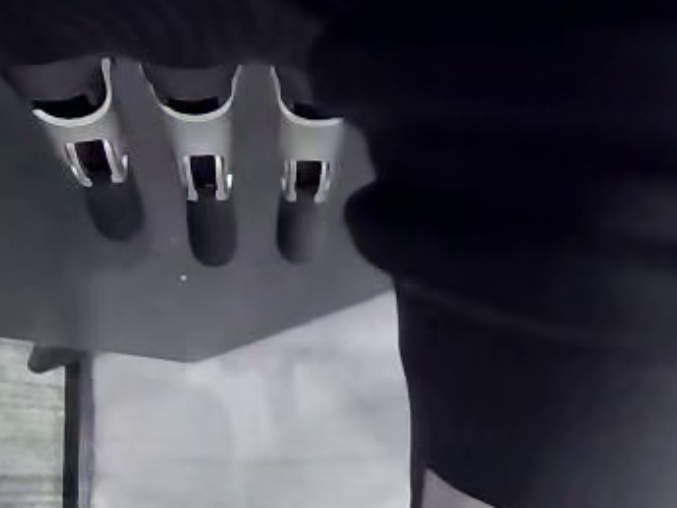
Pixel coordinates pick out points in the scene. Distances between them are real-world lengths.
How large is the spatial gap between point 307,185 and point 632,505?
9.9cm

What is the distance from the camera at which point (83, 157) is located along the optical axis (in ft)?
0.393

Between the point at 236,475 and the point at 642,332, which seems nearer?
the point at 642,332

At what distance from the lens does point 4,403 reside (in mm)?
643

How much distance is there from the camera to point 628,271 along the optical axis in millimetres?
46

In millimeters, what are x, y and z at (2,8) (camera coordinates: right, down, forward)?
(-36, -26, 67)

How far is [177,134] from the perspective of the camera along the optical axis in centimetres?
12.2

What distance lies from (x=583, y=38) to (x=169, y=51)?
0.045 meters

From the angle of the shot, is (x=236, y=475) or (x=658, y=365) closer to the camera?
(x=658, y=365)

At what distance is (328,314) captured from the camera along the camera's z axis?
476 millimetres

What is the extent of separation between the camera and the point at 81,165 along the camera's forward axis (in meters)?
0.125

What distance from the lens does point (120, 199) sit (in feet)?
0.478

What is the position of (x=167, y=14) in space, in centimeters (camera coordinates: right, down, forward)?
(-1.8, -2.5, 6.5)

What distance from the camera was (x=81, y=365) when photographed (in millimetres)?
720

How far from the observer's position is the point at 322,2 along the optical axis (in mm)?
59

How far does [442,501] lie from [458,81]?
4.1 cm

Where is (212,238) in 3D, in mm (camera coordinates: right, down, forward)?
(-35, -4, 165)

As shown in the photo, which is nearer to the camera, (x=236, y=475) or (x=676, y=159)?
(x=676, y=159)

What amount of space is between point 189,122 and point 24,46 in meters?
0.044

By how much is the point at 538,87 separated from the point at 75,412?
0.757 metres
